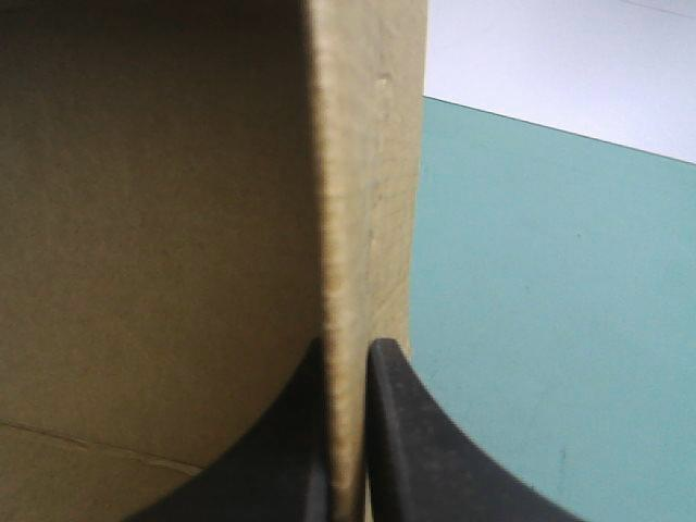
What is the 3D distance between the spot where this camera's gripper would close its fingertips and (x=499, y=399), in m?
0.359

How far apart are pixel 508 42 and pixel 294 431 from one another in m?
0.633

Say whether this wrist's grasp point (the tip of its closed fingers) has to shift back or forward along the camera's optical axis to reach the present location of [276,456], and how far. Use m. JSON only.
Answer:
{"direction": "back", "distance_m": 0.048}

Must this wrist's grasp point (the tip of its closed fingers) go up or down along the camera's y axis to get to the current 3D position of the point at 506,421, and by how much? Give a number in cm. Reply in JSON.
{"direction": "down", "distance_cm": 11.7}

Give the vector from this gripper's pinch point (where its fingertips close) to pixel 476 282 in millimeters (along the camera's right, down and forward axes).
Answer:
(119, 11, 377)

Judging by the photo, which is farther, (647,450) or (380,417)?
(647,450)

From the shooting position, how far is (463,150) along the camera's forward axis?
0.575 m

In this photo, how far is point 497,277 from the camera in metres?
0.502

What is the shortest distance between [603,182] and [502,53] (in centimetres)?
18.5

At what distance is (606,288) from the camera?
1.651ft

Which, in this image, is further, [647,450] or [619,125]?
[619,125]

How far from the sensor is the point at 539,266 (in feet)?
1.675

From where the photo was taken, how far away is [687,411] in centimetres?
44.7

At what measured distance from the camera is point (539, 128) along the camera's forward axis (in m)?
0.598

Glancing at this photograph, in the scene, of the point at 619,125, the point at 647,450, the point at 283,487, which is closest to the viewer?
the point at 283,487

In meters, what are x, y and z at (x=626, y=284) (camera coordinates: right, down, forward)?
(0.262, 0.046, 0.507)

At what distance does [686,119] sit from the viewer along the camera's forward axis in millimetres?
605

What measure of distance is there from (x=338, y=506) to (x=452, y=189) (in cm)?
48.7

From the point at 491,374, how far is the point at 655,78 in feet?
1.343

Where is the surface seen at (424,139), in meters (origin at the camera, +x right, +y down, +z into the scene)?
(0.084, -0.103, 0.578)

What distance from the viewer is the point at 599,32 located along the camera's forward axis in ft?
2.082

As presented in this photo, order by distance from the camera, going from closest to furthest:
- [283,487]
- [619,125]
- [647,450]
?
[283,487] < [647,450] < [619,125]

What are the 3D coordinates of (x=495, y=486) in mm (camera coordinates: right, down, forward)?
(18, 31, 67)

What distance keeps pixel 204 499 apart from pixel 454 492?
2.9 cm

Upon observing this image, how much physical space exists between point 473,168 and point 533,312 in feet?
0.540

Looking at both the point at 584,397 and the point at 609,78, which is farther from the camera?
the point at 609,78

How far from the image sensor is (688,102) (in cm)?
61.0
